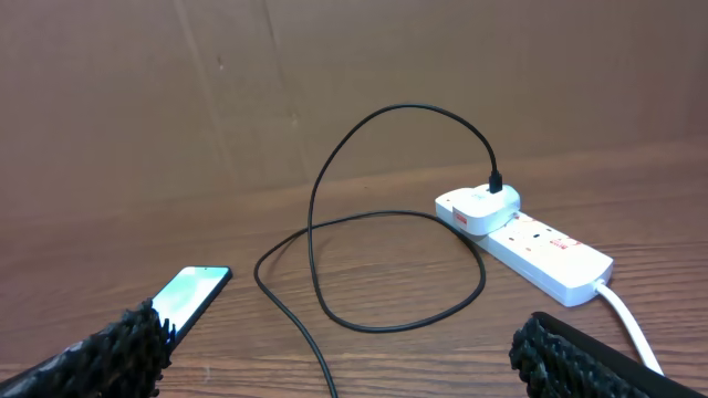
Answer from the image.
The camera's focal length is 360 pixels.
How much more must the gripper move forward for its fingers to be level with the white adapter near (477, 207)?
27.0 cm.
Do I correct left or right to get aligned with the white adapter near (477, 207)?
Right.
